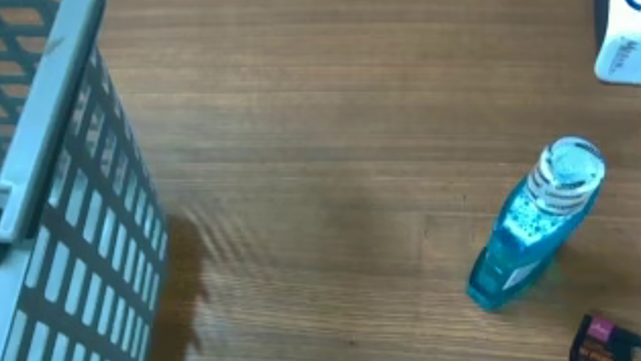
- How far into the scene is the spot at [566, 337], counting from the camera?
(A) 46 centimetres (B) 30 centimetres
- (A) 46 centimetres
- Who's farther from the camera here, the spot at [84, 308] or the spot at [505, 56]?
(A) the spot at [505, 56] (B) the spot at [84, 308]
- (A) the spot at [505, 56]
- Find the depth of the spot at [107, 11].
(A) 116 centimetres (B) 63 centimetres
- (B) 63 centimetres
- How far from the camera would you say the spot at [301, 223] is?
(A) 52 centimetres (B) 27 centimetres (C) 14 centimetres (D) 8 centimetres
- (A) 52 centimetres
- Distance of the spot at [472, 207] relative to the spot at [107, 11]?
(A) 68 centimetres (B) 39 centimetres (C) 13 centimetres (D) 22 centimetres
- (B) 39 centimetres
